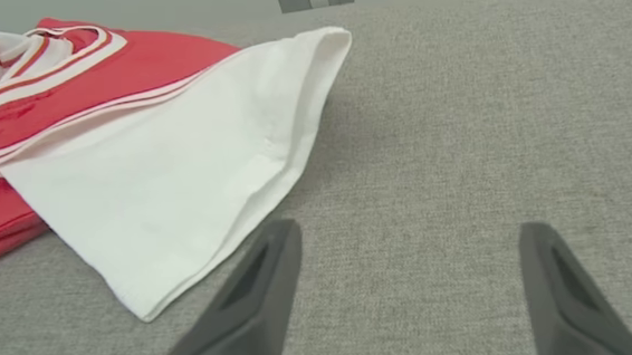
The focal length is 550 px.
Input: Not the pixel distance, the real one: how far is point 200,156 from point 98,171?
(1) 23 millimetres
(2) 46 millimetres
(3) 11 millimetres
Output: (2)
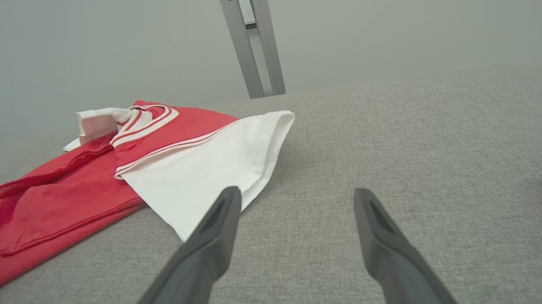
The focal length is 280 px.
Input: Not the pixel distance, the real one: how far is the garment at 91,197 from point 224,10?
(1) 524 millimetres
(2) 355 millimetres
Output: (1)
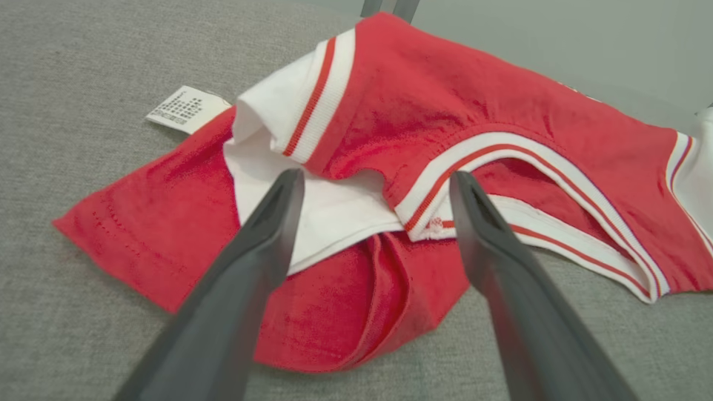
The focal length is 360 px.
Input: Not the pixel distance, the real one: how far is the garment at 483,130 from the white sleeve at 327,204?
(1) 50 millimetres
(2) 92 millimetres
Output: (2)
